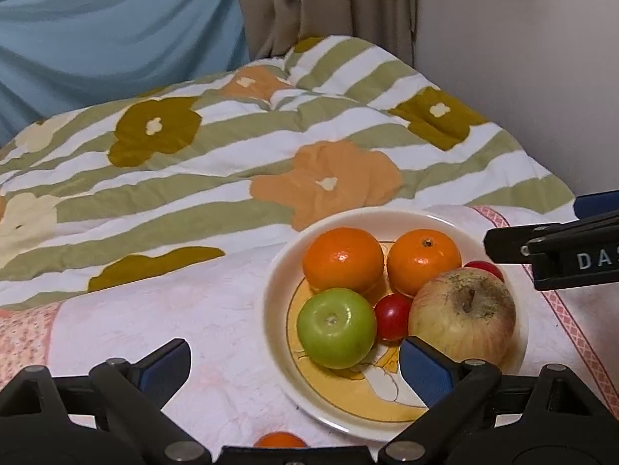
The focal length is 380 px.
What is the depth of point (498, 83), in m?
0.909
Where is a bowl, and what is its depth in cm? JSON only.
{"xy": [352, 400], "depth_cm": 24.0}
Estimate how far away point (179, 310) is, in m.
0.311
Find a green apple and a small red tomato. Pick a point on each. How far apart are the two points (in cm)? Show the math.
Green apple: at (335, 325), depth ≈ 23.2 cm
Small red tomato: at (391, 309), depth ≈ 25.3 cm
Difference across the image ≈ 4.2 cm
Depth difference = 25.3 − 23.2 = 2.1 cm
Distance = √(difference across the image² + depth difference²) = √(4.2² + 2.1²) = 4.7 cm
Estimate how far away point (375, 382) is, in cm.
24.7
